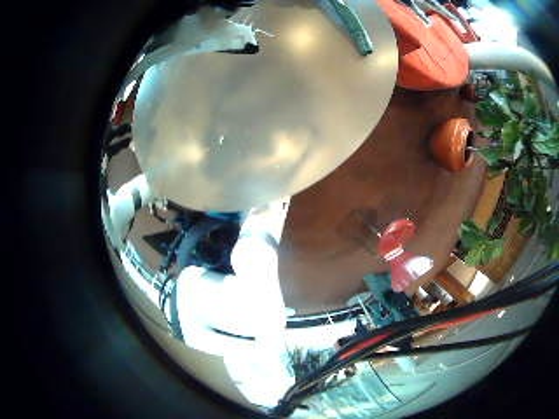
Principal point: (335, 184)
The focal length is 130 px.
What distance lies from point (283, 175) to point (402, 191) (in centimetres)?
155.1

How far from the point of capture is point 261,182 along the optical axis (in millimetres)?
271

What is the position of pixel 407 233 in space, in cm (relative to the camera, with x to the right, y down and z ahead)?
(71.8, 48.3, 115.8)

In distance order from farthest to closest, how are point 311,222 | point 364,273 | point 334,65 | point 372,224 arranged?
point 364,273, point 372,224, point 311,222, point 334,65

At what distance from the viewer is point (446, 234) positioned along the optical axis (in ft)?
8.79

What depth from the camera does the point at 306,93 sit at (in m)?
0.24

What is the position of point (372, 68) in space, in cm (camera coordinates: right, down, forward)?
(9.6, -29.9, 26.0)

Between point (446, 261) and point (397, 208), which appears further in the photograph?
point (446, 261)

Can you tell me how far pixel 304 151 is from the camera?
0.923 feet

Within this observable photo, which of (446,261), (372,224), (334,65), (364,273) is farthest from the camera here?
(446,261)

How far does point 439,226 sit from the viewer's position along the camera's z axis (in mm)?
2278

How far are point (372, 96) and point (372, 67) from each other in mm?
87

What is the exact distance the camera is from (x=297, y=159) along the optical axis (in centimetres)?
28.3

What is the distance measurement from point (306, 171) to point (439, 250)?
4452 mm

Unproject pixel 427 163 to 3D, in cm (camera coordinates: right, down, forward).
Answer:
(121.1, -28.4, 150.9)

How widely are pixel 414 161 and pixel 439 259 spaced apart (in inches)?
164.26

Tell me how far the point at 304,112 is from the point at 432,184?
82.59 inches

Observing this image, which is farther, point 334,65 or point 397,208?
point 397,208

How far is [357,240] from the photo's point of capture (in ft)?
5.03

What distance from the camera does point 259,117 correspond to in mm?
227

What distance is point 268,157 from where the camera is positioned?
26.0 centimetres

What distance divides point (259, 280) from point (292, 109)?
1.069 feet

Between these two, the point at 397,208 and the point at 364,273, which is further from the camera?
the point at 364,273
